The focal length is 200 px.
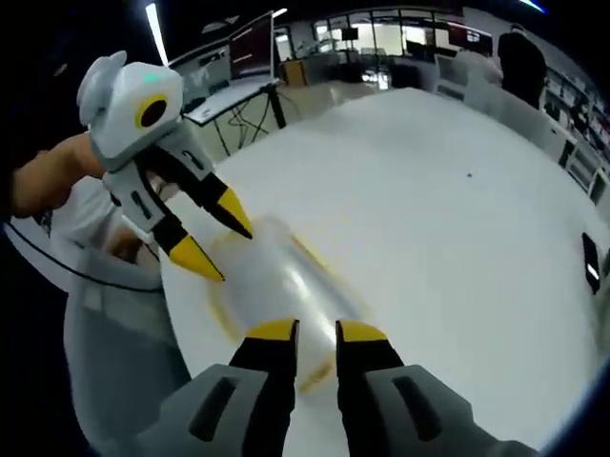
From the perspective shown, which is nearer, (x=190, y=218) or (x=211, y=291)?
(x=211, y=291)

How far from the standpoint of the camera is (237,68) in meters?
0.532

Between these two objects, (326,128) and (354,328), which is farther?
(326,128)

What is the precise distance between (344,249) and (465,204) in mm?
229

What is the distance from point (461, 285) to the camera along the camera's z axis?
0.198 metres

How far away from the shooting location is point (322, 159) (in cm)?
40.3

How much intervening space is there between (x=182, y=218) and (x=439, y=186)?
0.523 metres

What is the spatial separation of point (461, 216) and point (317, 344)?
281mm

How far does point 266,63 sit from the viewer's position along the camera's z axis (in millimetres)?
428

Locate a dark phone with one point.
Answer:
[592,262]

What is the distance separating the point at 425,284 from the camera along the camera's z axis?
8.36 inches

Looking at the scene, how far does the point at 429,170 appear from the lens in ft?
1.088

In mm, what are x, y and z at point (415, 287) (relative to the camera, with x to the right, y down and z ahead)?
(122, 67, 214)

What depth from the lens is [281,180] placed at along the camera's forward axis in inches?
15.08

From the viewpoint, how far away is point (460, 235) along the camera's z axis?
239 mm

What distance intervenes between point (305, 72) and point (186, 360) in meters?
4.982

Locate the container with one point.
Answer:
[276, 281]

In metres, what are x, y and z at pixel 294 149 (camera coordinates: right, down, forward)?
(-0.042, -0.196, 0.452)

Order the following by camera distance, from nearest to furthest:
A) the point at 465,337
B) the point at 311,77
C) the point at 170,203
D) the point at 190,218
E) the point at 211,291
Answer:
1. the point at 465,337
2. the point at 211,291
3. the point at 190,218
4. the point at 170,203
5. the point at 311,77
